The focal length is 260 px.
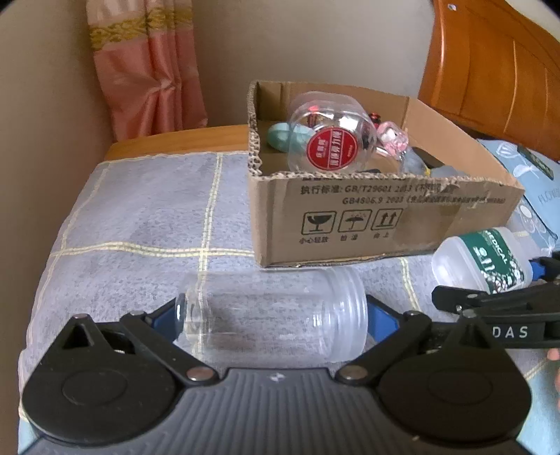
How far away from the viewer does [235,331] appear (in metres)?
0.128

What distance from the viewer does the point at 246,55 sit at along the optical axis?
25.87 inches

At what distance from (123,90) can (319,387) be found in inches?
24.61

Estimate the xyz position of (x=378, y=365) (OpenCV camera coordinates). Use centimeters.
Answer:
(2.7, 3.6, 6.2)

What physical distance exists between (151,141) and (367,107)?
12.30 inches

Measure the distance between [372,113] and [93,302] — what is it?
375 mm

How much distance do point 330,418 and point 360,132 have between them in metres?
0.199

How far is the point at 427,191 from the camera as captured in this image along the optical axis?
14.6cm

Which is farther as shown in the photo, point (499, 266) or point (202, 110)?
point (202, 110)

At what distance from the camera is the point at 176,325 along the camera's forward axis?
113mm

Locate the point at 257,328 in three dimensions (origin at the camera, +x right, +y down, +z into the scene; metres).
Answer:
(-0.011, 0.048, 0.129)

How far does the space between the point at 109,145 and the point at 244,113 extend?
17.94 inches

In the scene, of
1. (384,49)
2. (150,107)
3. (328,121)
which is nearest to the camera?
(328,121)

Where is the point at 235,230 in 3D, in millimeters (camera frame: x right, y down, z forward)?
(-34, -3, 204)

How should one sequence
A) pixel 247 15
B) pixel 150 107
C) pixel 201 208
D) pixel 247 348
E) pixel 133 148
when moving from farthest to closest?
pixel 247 15, pixel 150 107, pixel 133 148, pixel 201 208, pixel 247 348

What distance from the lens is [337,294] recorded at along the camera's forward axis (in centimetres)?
12.6

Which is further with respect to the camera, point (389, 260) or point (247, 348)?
point (389, 260)

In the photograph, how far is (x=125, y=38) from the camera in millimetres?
327

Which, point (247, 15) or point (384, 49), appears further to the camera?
point (384, 49)

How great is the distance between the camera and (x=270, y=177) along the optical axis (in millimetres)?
129

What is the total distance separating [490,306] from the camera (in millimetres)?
102

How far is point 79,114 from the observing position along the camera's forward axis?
0.387 m
